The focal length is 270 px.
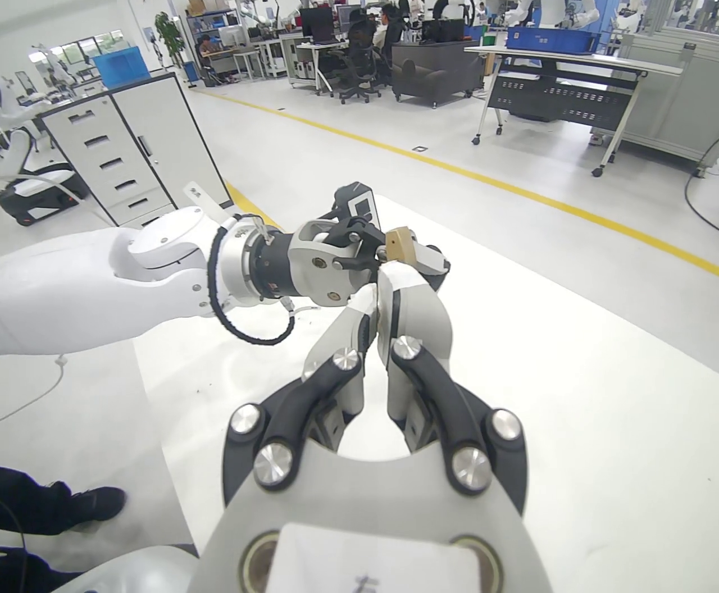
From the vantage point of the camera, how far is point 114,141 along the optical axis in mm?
1474

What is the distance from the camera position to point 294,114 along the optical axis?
3864mm

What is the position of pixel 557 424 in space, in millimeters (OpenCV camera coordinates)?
(233, 169, 298)

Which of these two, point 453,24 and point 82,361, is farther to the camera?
point 453,24

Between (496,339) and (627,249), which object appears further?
(627,249)

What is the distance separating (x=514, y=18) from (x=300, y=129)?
2.473 metres

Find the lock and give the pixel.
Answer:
(399, 243)

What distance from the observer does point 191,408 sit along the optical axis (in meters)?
0.366

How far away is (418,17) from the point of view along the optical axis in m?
3.590

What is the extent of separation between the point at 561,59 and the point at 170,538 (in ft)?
10.642

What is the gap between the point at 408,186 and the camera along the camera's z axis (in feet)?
6.763

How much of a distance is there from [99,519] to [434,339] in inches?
54.92

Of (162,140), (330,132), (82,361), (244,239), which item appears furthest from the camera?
(330,132)

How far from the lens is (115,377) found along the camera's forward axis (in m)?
1.183

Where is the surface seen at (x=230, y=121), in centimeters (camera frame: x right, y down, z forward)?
(-190.4, -238.3, 395.4)

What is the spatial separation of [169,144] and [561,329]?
221.7cm

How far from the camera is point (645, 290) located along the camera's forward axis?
115.5 cm

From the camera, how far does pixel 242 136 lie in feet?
11.071
